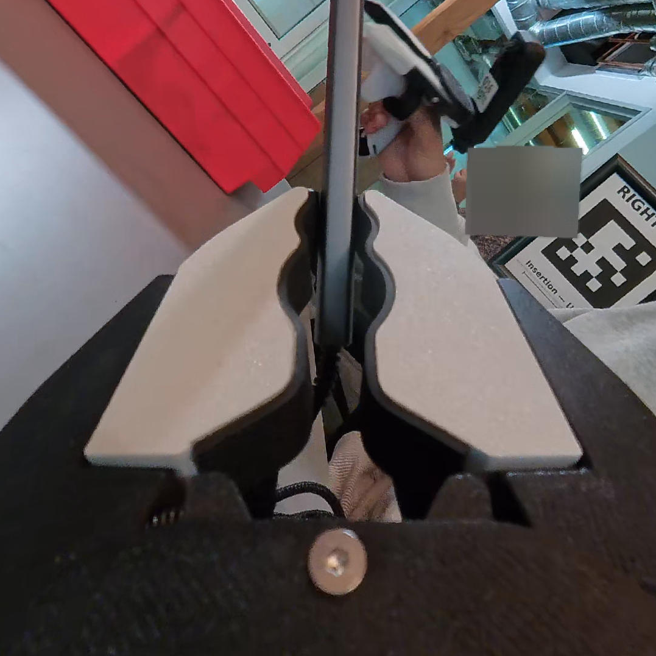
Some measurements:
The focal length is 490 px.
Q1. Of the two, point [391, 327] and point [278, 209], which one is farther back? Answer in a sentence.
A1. Between point [391, 327] and point [278, 209], the one lying at greater depth is point [278, 209].

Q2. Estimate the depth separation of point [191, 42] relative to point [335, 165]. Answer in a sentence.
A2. Along the optical axis, point [191, 42] is offset behind point [335, 165] by 22.9 centimeters.

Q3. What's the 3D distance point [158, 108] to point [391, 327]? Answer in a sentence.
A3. The distance separating point [158, 108] and point [391, 327] is roughly 37.0 centimeters.

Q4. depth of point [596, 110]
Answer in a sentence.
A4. The z-distance from the camera to point [596, 110] is 337.2 centimeters.

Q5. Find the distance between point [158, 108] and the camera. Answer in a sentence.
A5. From the viewpoint of this photo, point [158, 108] is 37.3 centimeters away.

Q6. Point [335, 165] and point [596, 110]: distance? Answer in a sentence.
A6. Measured in 3D, the distance from point [335, 165] to point [596, 110] is 417.5 centimeters.

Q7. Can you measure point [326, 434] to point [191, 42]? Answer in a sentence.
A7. A string stretched from point [326, 434] to point [191, 42] would measure 30.8 centimeters.

